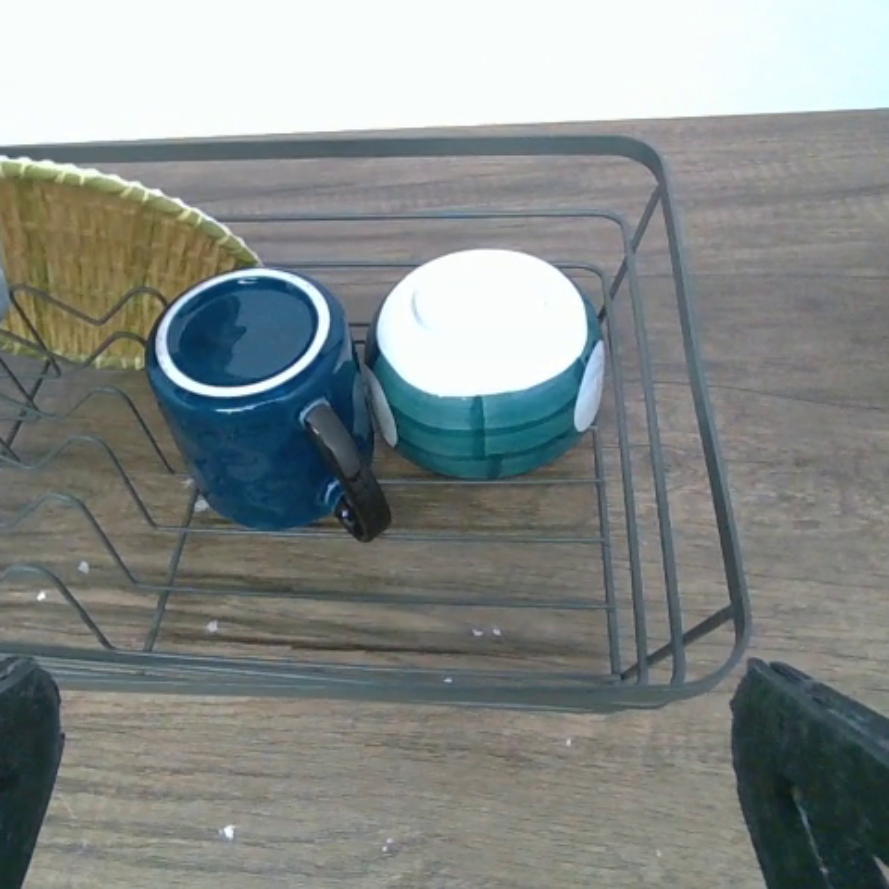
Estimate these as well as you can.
Prompt: Which of the cup or the dark blue handled mug would come nearer the other if slid rightward in the camera's view?
Response: the dark blue handled mug

Prompt: Listing them right to left as the camera sees them, which should I name first, the cup or the dark blue handled mug?
Response: the cup

